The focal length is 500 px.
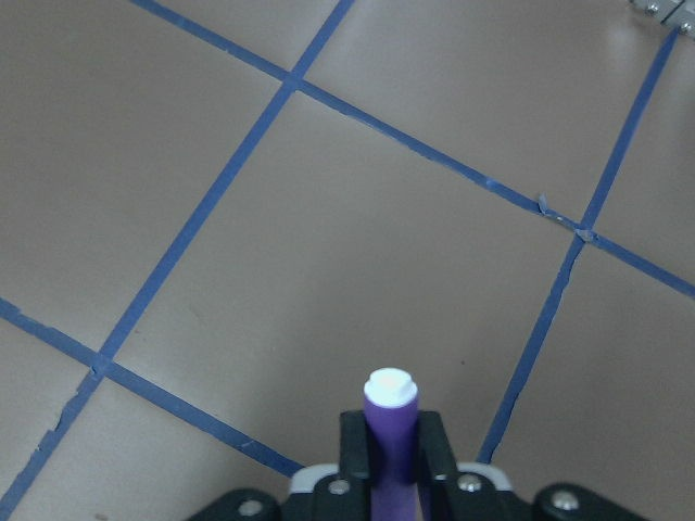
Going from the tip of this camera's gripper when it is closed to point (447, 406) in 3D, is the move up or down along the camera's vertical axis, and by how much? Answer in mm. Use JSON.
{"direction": "down", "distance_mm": 37}

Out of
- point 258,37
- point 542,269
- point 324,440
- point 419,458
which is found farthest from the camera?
point 258,37

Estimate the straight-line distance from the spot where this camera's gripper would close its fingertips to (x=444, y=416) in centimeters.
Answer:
18.1

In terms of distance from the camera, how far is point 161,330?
12.80 inches

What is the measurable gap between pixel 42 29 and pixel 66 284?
7.78 inches

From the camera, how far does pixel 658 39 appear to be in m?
0.42

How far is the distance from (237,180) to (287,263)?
0.230 ft

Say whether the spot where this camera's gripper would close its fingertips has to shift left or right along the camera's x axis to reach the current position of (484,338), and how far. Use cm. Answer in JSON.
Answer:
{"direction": "right", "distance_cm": 7.9}

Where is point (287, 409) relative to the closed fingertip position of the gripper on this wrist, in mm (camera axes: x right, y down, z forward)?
(-53, 36, 160)

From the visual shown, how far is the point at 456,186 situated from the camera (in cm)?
37.2

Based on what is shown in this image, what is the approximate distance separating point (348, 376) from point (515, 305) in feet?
0.42

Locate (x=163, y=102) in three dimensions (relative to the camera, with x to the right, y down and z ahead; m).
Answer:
(-0.136, -0.116, 0.366)

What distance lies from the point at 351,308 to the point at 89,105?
0.777 feet

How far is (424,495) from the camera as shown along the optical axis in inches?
4.32

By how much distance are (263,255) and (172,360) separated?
0.294ft

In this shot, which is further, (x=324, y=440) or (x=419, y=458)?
(x=324, y=440)

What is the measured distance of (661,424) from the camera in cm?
34.1

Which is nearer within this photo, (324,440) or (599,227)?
(324,440)

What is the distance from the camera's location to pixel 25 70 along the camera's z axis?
36.2 cm

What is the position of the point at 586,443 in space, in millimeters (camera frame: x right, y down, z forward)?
(157, 120, 333)

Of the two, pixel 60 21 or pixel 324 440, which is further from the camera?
pixel 60 21

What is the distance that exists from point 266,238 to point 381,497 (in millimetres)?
256

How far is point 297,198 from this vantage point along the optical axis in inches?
14.07

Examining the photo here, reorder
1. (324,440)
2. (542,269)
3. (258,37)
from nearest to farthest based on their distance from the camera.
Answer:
(324,440), (542,269), (258,37)

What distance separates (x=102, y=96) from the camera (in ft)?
1.19

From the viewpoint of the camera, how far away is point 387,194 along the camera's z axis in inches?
14.37

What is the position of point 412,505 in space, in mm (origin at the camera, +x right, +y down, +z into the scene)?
(13, 52, 107)
